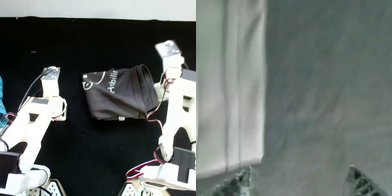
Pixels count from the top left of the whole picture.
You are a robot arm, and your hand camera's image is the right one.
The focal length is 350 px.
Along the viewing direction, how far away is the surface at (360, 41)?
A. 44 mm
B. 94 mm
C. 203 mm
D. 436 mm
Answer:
C
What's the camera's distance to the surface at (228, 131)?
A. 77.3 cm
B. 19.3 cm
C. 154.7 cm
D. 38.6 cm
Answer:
B
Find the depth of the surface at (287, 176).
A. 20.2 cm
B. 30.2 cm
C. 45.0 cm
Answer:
A
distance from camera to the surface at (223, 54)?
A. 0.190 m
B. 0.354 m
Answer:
A
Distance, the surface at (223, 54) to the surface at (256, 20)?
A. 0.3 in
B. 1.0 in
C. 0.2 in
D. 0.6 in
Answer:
B
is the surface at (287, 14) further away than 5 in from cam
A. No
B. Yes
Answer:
B
